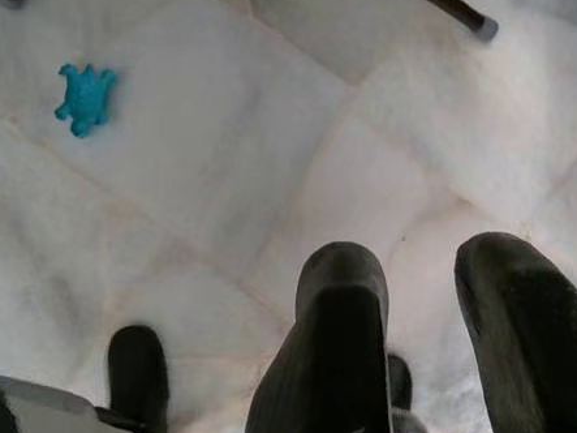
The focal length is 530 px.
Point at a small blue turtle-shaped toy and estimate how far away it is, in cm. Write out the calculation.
Pixel: (87, 89)
Edges: (75, 135), (89, 65)
Span in the image = √((89 − 75)² + (135 − 65)²) = 71 px
True span ≈ 9.1 cm
Distance from the camera = focal length × true span / span in the image = 530 × 9.1 / 71 = 67.9 cm
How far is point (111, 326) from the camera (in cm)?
66.8
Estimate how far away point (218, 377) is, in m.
0.661
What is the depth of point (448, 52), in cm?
67.6
